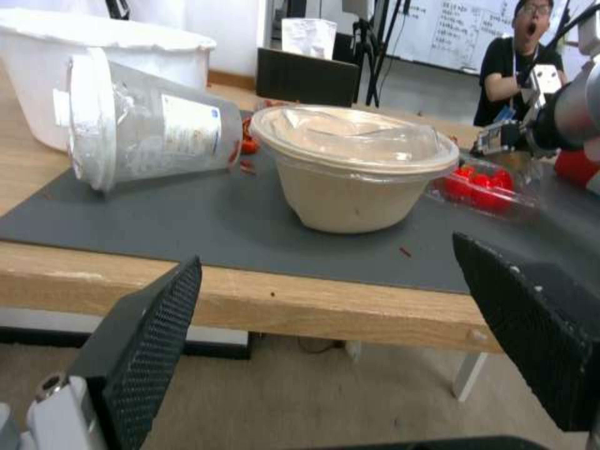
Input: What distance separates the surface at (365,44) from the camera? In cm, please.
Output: It's 195.7 cm away.
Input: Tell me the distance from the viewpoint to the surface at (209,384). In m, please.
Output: Maybe 1.059 m.
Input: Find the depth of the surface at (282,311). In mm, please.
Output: 218 mm, roughly.
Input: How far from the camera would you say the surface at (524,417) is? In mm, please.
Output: 1146 mm, roughly.
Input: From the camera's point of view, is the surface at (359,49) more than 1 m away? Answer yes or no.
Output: Yes.
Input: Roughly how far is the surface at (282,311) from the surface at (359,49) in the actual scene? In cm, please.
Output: Approximately 207.8 cm.
